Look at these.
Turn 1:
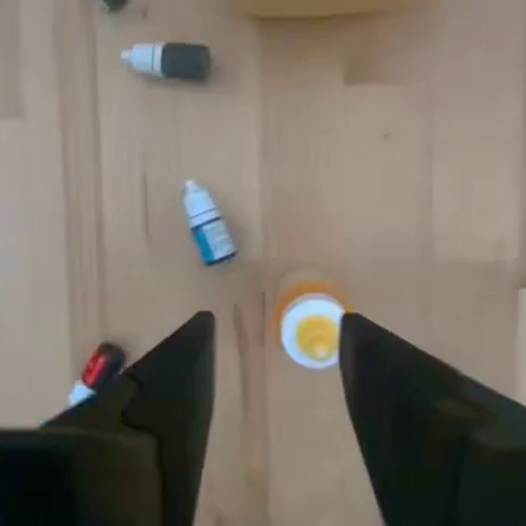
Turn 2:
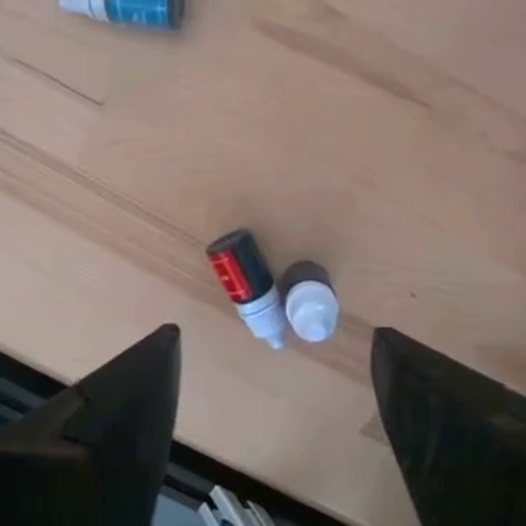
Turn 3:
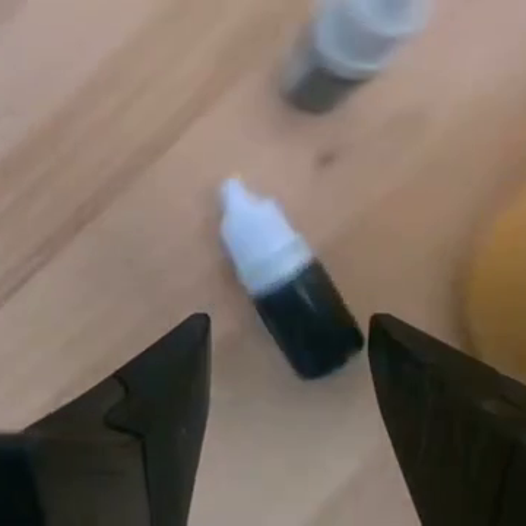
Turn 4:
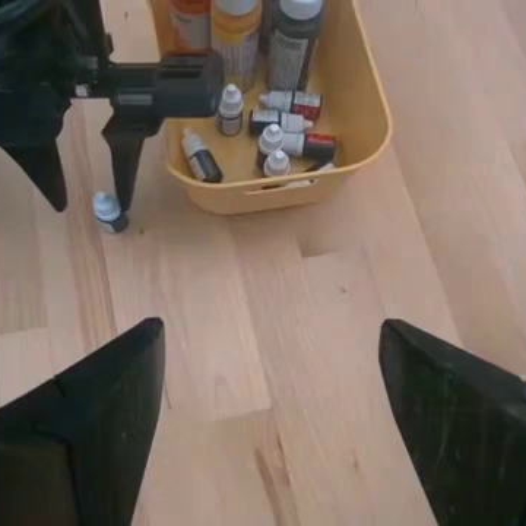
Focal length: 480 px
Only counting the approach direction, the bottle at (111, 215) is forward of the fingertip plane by twenty-two centimetres.
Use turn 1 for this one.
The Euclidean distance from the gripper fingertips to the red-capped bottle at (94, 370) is nineteen centimetres.
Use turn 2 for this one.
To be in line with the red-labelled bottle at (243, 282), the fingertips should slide one centimetre to the left.
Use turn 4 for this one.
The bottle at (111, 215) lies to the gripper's left.
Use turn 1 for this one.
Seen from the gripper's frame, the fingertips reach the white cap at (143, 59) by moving six centimetres to the left, seven centimetres up and eighteen centimetres forward.
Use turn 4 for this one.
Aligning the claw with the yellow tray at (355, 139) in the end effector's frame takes seven centimetres to the right and two centimetres up.
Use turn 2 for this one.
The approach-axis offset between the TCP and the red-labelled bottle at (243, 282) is seven centimetres.
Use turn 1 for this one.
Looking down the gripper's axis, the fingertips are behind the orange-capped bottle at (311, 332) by six centimetres.
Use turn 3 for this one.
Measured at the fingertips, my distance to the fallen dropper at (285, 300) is one centimetre.
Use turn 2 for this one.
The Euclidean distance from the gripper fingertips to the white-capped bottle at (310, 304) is six centimetres.
